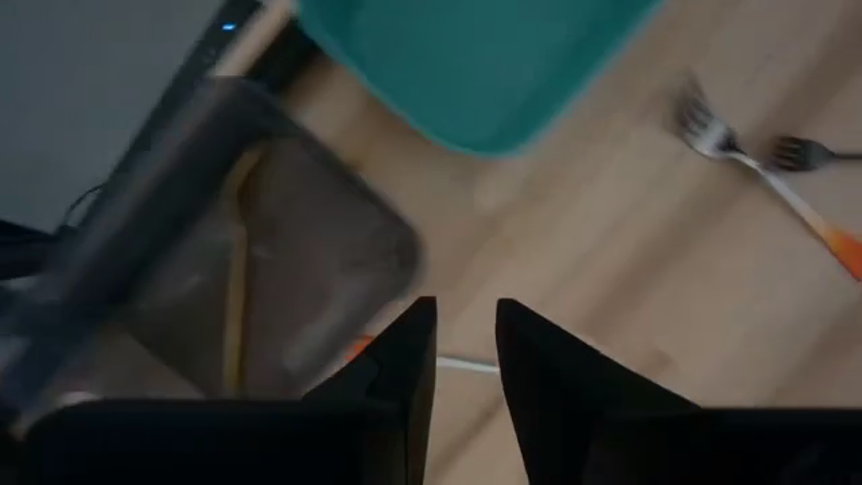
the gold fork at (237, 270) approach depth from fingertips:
161 mm
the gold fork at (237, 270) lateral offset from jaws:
137 mm to the left
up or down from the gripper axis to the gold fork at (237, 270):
down
